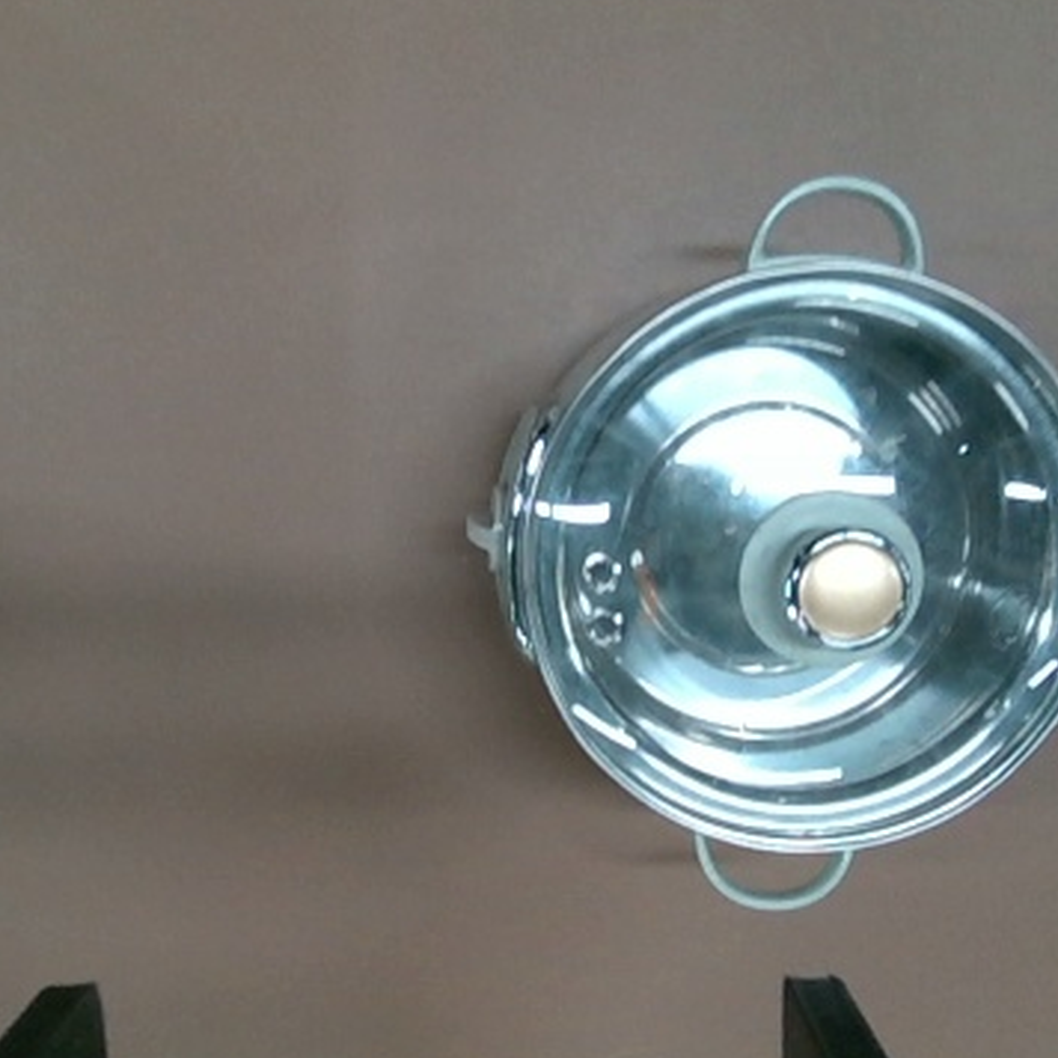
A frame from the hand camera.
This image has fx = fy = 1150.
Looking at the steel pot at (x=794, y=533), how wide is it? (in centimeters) Roughly 24.3 cm.
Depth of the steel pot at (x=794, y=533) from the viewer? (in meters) It's 0.428 m away.
